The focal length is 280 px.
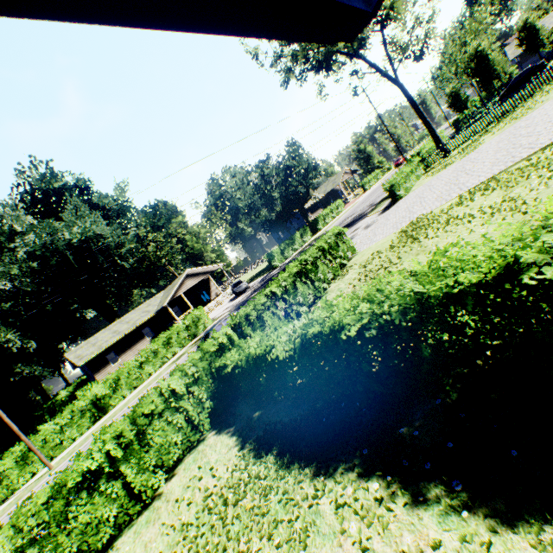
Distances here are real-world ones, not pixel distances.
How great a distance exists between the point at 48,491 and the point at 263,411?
15.8ft

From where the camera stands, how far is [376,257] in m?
12.0

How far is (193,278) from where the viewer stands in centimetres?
3878

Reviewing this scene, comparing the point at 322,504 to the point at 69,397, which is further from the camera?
the point at 69,397

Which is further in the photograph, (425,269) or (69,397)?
(69,397)

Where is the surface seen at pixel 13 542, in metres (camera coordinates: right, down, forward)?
(-5.15, 5.20, 5.41)

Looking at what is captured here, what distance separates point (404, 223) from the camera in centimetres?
1401

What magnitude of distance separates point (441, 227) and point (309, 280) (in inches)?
239

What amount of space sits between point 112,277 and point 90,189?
21779mm

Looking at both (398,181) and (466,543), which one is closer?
(466,543)

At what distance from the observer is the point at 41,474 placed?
1639 centimetres

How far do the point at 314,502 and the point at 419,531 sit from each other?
1.70m

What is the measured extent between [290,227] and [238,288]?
29.4 m

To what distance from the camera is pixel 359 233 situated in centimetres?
2073

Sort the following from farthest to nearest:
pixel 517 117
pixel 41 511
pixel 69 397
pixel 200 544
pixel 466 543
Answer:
pixel 69 397 > pixel 517 117 > pixel 41 511 > pixel 200 544 > pixel 466 543

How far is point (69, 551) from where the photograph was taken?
587 centimetres

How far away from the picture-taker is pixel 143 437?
7258 millimetres

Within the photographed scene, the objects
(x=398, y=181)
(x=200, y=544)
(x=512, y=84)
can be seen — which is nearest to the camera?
(x=200, y=544)

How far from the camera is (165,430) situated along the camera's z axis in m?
7.50

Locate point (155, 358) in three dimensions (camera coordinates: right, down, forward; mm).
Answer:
(-10345, 6958, 23562)

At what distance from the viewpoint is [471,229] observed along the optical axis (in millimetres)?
8016

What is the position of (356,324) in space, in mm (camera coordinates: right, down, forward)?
(1242, 745, 4297)

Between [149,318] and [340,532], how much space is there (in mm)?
39637
